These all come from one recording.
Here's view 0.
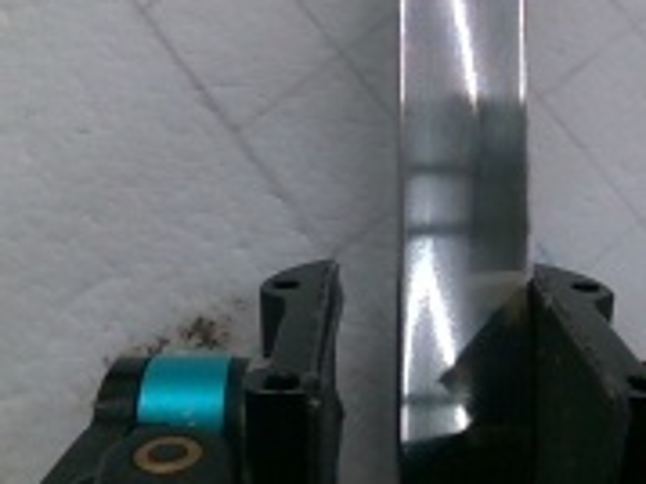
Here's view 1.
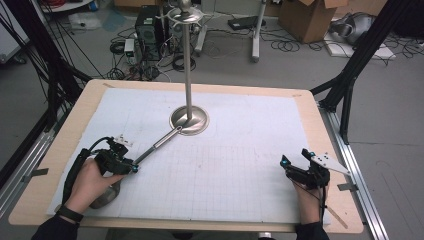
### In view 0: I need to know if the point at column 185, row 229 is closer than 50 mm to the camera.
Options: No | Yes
No

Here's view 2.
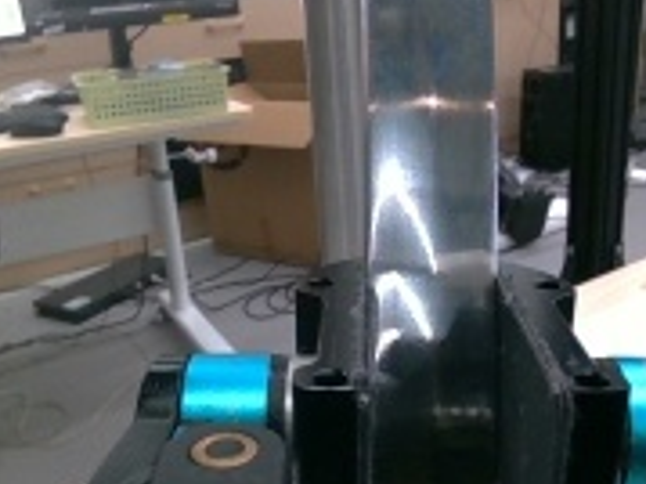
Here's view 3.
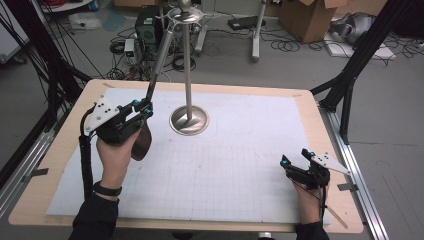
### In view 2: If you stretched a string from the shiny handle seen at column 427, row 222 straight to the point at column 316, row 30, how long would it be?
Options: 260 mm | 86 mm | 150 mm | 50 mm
150 mm

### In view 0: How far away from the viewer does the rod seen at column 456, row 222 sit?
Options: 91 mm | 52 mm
91 mm

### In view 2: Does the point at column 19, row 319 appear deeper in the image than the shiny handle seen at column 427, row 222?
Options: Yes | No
Yes

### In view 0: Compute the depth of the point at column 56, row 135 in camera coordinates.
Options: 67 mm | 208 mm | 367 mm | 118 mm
118 mm

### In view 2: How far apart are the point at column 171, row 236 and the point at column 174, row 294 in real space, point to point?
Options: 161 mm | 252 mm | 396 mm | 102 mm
161 mm

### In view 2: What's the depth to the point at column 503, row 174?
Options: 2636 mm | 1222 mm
2636 mm

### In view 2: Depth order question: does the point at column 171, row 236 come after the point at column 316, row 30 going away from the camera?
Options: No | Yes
Yes

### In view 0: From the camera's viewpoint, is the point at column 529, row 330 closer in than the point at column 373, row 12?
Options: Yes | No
Yes

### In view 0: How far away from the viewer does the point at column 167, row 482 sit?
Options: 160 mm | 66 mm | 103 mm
66 mm

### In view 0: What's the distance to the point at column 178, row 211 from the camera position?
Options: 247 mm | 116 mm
116 mm

